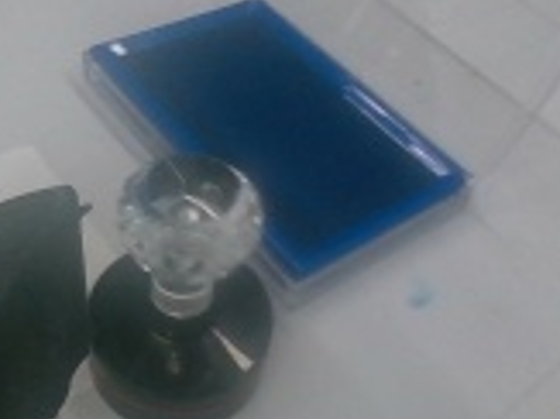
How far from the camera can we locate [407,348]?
241 mm

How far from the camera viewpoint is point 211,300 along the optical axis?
20.4 cm

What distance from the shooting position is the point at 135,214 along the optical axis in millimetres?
173

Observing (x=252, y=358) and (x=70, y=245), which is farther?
(x=252, y=358)

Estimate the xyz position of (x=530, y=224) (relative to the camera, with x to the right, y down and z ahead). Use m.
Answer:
(0.097, 0.006, 0.287)

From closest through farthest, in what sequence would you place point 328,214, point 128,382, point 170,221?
1. point 170,221
2. point 128,382
3. point 328,214

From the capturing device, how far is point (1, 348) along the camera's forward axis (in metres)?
0.07

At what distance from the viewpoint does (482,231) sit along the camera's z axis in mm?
281

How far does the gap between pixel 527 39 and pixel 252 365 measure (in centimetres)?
15.3

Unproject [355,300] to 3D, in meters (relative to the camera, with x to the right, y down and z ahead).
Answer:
(0.026, 0.031, 0.251)

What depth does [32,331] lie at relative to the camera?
0.267 ft

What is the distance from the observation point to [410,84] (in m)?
0.30

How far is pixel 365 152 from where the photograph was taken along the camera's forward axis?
279mm

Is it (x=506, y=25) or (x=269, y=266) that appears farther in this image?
(x=506, y=25)

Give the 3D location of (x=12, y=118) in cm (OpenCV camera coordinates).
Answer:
(-10.2, -3.5, 28.5)

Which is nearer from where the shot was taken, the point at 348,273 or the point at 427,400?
the point at 427,400

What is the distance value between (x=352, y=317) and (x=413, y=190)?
54mm

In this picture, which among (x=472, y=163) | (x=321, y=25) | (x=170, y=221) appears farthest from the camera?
(x=321, y=25)

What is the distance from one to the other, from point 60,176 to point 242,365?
0.357ft

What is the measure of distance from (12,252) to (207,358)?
0.415 feet

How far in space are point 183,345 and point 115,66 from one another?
0.445ft

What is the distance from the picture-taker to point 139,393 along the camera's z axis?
0.20 m

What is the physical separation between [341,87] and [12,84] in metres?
0.13
